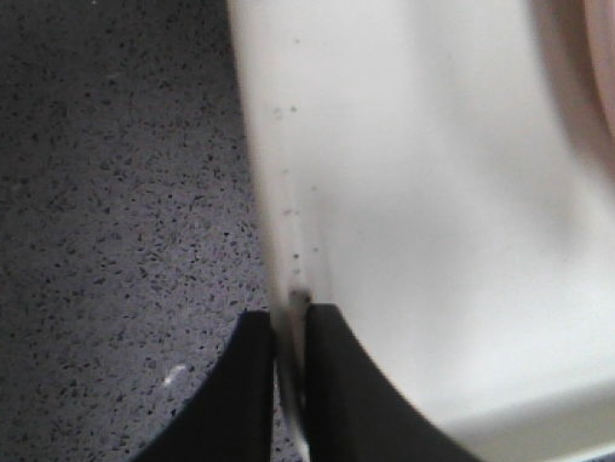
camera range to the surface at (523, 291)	6.6 inches
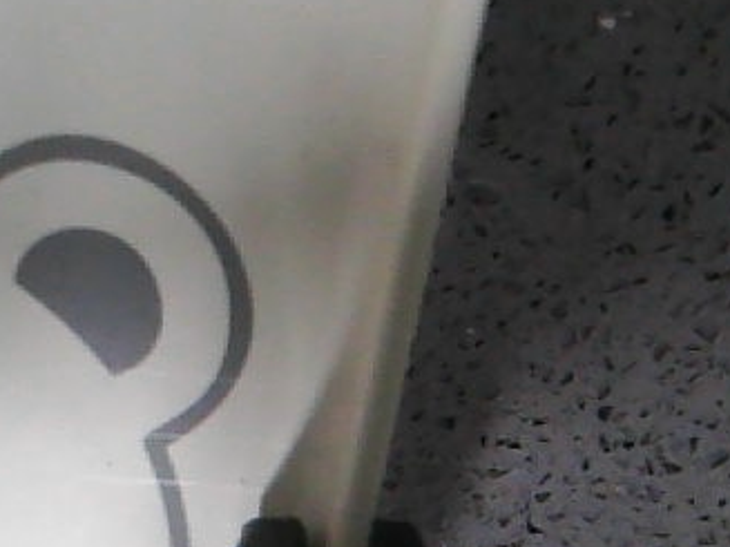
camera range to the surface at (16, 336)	5.3 inches
